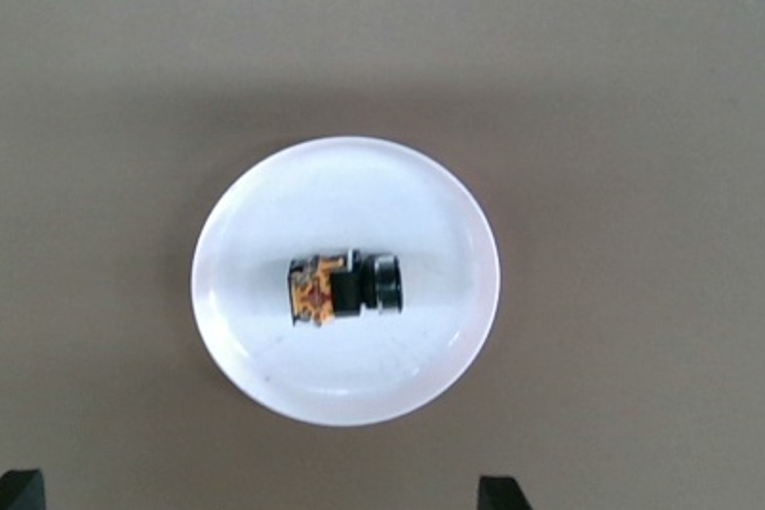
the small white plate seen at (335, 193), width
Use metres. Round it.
0.19 metres
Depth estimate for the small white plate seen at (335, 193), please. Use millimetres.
442 millimetres
